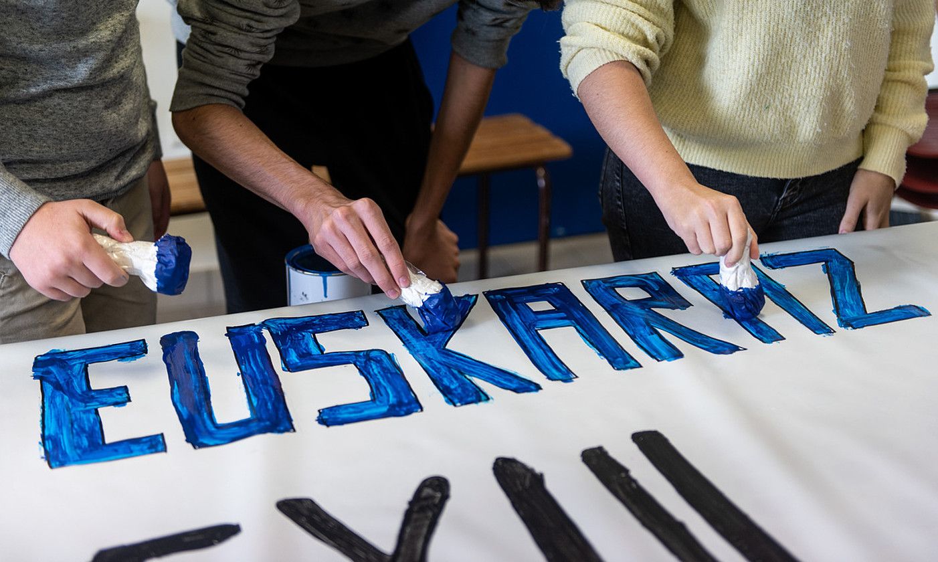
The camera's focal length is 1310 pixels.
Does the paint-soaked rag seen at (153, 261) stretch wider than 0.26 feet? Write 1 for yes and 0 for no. 0
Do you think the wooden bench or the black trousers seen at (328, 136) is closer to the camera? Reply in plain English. Between the wooden bench and the black trousers seen at (328, 136), the one more in the foreground is the black trousers.
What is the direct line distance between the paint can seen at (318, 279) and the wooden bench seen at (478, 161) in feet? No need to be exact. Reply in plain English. The paint can seen at (318, 279) and the wooden bench seen at (478, 161) are 4 feet apart.
